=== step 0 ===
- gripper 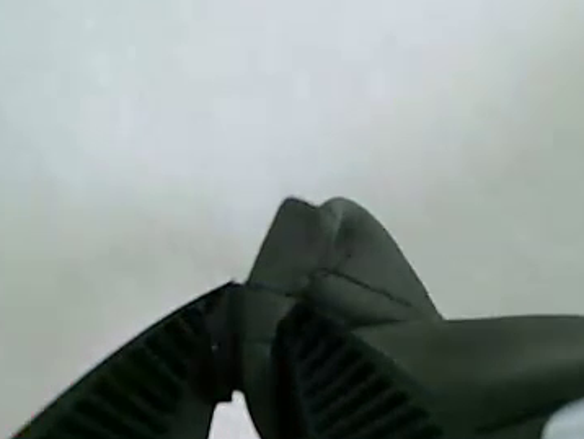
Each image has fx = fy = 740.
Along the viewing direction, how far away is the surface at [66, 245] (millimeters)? 291 millimeters
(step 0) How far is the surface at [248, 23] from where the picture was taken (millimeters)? 277 millimeters
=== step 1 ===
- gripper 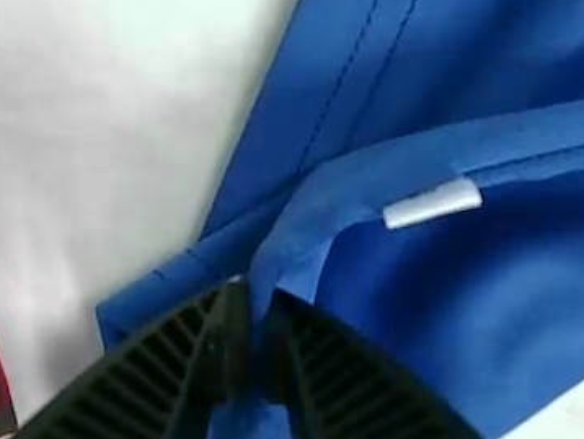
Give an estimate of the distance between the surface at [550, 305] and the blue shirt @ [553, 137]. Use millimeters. 34 millimeters
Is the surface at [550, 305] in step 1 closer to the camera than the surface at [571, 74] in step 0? Yes
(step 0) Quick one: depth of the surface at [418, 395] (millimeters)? 101 millimeters
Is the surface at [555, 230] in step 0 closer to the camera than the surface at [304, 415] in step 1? No
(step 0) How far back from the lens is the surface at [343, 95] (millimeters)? 267 millimeters
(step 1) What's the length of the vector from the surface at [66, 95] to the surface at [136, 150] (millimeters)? 17 millimeters
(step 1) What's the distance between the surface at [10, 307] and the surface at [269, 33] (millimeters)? 80 millimeters
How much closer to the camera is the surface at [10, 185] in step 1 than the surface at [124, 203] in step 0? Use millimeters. 139 millimeters
